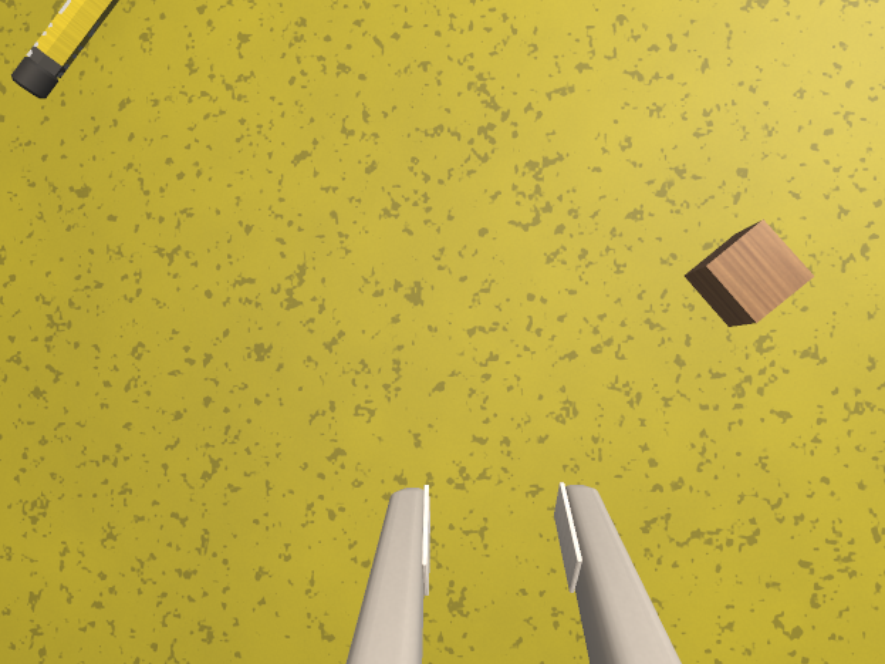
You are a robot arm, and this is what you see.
Q1. To center the gripper on the block, go left or right?
A1. Right

Q2. How far to go forward till I'm level with the block?
A2. 5.1 cm

Q3. The pencil, relative to the gripper: left side or right side?
A3. Left

Q4. Tell me whether the jaws would still fall short of the spot at pixel column 634, row 521 once pushed 4 cm along their axis. Write 1 for yes and 0 for no.
A4. 0

Q5. Is the gripper going to be short of the pencil even after moving 7.5 cm in the direction it points? Write 1 for yes and 0 for no.
A5. 1

Q6. From the tips of the fingers, how far is it to the spot at pixel column 152, row 178?
A6. 15.2 cm

Q7. Side offset from my fingertips to the spot at pixel column 634, row 521?
A7. 4.6 cm right

